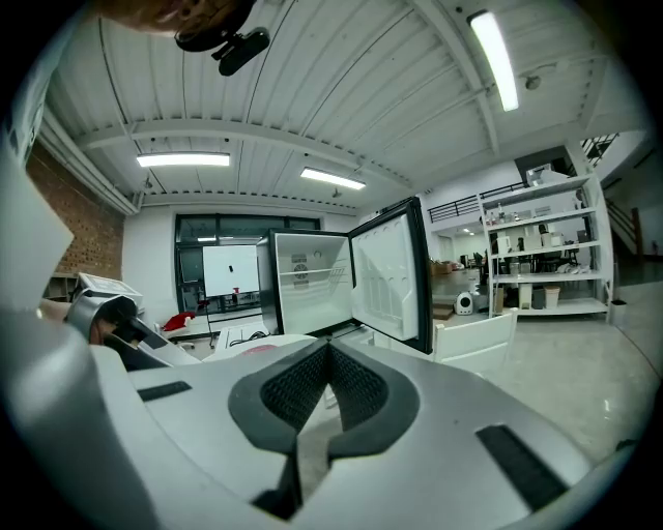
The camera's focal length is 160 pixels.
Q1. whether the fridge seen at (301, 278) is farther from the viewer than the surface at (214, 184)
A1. No

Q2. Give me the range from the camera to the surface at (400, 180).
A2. Around 2.93 meters

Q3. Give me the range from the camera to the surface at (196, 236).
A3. Around 2.84 meters

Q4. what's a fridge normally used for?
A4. It keeps food and drinks cold.

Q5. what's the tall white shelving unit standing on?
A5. the floor

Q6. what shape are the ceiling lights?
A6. long and rectangular

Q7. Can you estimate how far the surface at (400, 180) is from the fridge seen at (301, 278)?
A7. Around 3.22 meters

